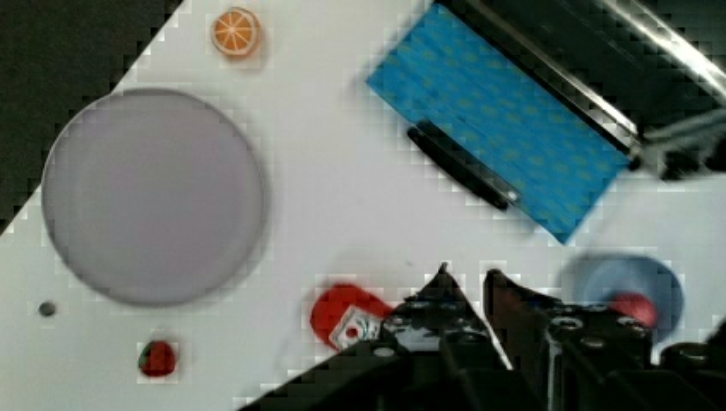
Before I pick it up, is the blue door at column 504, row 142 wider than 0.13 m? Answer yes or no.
No.
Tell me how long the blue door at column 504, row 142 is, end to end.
0.262 m.
